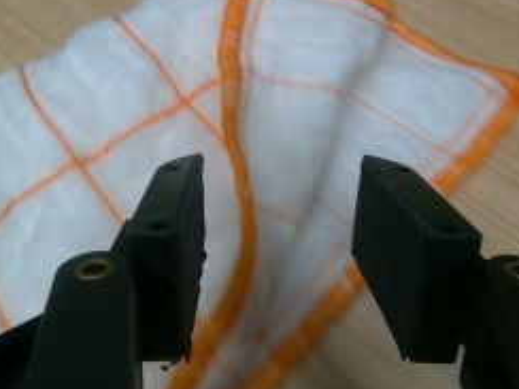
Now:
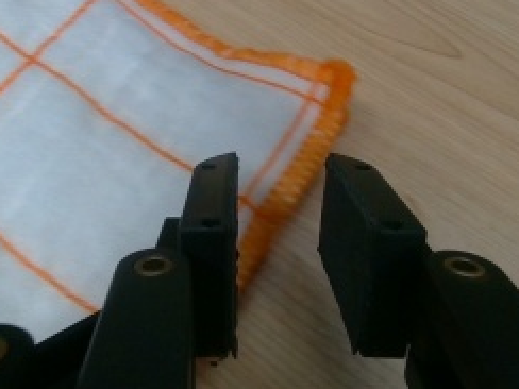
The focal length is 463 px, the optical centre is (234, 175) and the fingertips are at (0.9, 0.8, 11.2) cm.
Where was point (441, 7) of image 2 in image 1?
out of view
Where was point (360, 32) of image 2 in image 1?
out of view
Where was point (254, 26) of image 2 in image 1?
[437, 20]
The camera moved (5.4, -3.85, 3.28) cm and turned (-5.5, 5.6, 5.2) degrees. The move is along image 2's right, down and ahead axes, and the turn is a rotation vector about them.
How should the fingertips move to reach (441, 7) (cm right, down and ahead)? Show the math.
Same point in image 1: out of view, so can't triangulate
Depth ≈ 16.9 cm
Right of the camera = (x − centre x) × depth ÷ focal length = (441 − 234) × 16.9 ÷ 463 = 7.6 cm
Down from the camera = (y − centre y) × depth ÷ focal length = (7 − 175) × 16.9 ÷ 463 = -6.1 cm
Offset = (right, down, depth) − fingertips = (7.6, -6.1, 16.9) − (0.9, 0.8, 11.2) = (6.7, -6.9, 5.7) cm
Between the fingers? no
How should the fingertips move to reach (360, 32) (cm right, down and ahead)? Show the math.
Same point in image 1: out of view, so can't triangulate
Depth ≈ 16.3 cm
Right of the camera = (x − centre x) × depth ÷ focal length = (360 − 234) × 16.3 ÷ 463 = 4.4 cm
Down from the camera = (y − centre y) × depth ÷ focal length = (32 − 175) × 16.3 ÷ 463 = -5.0 cm
Offset = (right, down, depth) − fingertips = (4.4, -5.0, 16.3) − (0.9, 0.8, 11.2) = (3.5, -5.8, 5.1) cm
Between the fingers? no
